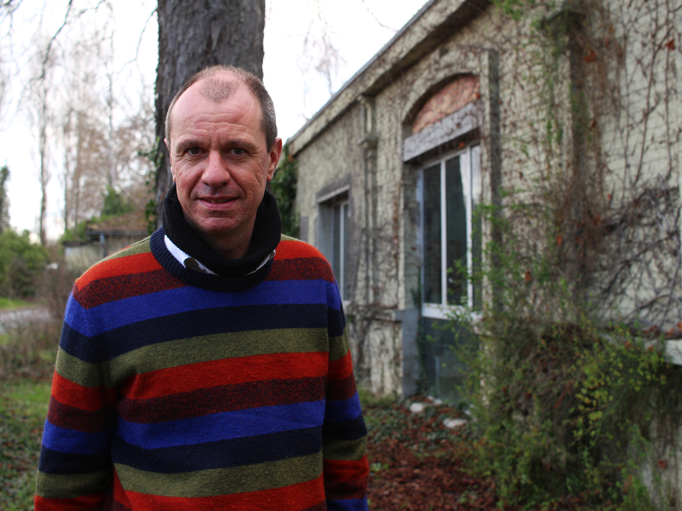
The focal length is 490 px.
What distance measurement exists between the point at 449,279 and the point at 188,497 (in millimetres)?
4486

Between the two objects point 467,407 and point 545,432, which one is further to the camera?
point 467,407

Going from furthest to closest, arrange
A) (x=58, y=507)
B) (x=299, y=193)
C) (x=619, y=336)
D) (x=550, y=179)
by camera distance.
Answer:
(x=299, y=193), (x=550, y=179), (x=619, y=336), (x=58, y=507)

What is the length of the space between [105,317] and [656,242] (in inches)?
132

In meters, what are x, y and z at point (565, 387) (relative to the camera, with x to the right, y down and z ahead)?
(1.52, 0.89, 3.30)

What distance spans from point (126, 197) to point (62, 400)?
2555 cm

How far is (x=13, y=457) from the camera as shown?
4901 millimetres

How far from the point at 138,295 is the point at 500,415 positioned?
3.11 metres

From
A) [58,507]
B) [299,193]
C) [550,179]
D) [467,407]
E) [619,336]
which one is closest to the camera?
[58,507]

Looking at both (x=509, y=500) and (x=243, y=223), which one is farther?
(x=509, y=500)

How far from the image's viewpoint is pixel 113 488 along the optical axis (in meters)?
1.34

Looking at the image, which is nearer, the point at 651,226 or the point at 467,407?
the point at 651,226

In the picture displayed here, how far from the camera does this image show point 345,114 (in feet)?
26.2

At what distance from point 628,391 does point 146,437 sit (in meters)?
2.97

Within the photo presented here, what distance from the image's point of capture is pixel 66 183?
34.1m

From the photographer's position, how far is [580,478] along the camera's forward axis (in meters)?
3.37

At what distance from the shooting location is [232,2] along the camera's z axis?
2802 millimetres

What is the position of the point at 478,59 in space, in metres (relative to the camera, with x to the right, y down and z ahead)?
(1.33, -1.90, 4.72)

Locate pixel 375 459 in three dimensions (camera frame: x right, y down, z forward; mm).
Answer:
(317, 1878, 4489)

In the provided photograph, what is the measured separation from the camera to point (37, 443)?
17.3 feet

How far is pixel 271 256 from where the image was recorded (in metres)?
1.46

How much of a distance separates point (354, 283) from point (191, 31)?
5291mm

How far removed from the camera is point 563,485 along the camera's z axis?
134 inches
